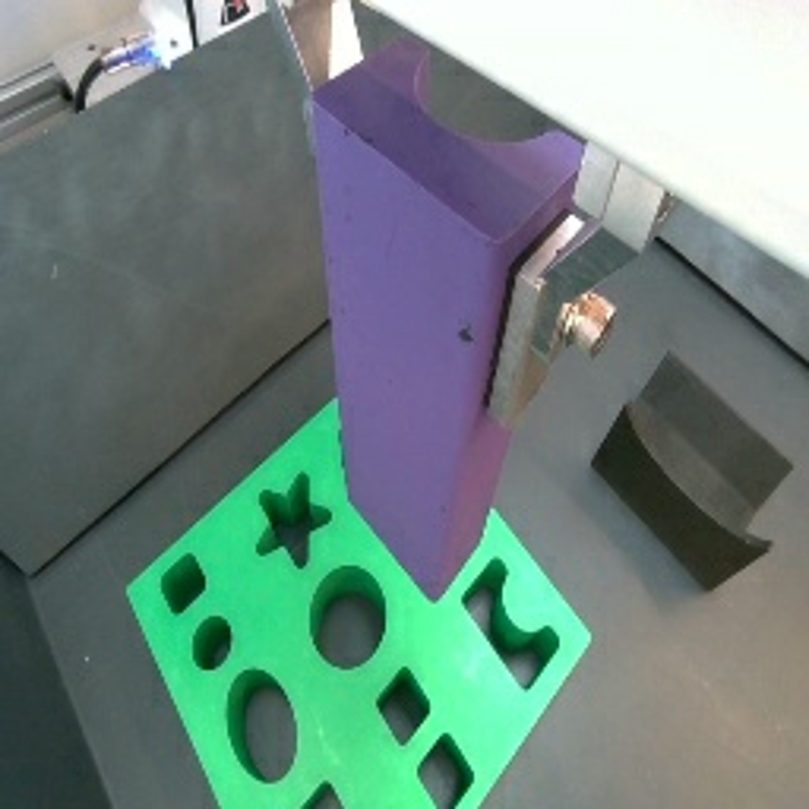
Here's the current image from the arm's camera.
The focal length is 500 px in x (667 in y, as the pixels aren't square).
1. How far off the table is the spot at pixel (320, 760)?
Around 4.9 cm
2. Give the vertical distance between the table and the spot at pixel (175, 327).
Around 5.8 cm
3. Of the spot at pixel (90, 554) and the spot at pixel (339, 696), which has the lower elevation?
The spot at pixel (90, 554)
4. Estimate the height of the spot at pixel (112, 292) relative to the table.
Around 9.3 cm
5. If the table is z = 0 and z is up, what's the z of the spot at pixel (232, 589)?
Around 4.9 cm
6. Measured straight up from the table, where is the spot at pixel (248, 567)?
Around 4.9 cm
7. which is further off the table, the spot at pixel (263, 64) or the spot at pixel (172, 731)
The spot at pixel (263, 64)
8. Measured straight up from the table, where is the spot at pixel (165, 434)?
Around 1.6 cm
